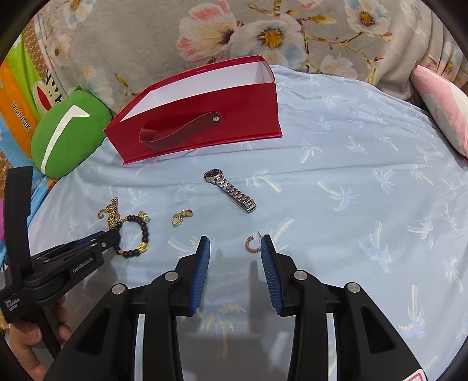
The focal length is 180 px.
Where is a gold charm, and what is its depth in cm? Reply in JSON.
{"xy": [176, 220], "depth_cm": 20.0}
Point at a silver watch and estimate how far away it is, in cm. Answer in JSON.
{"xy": [215, 176], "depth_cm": 22.8}
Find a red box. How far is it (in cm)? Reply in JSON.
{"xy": [223, 102], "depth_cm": 23.5}
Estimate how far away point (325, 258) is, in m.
0.139
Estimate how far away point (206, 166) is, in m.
0.255
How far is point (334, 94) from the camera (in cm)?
33.7
